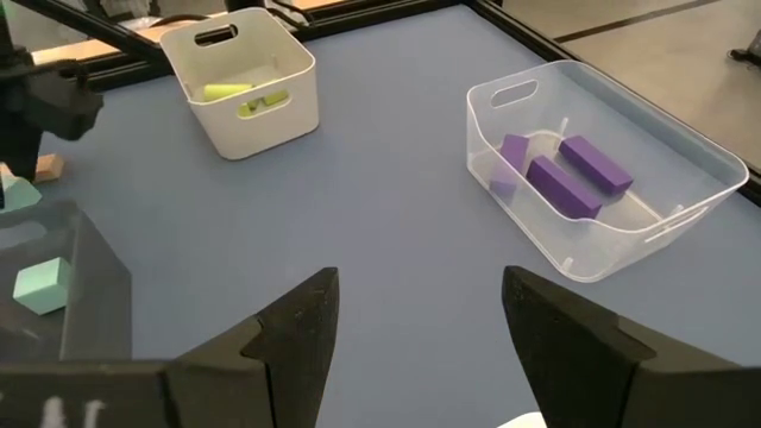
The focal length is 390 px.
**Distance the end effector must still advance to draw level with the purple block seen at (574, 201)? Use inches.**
9.0

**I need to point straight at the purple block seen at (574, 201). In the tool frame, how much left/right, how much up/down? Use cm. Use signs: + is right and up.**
[16.1, -5.2]

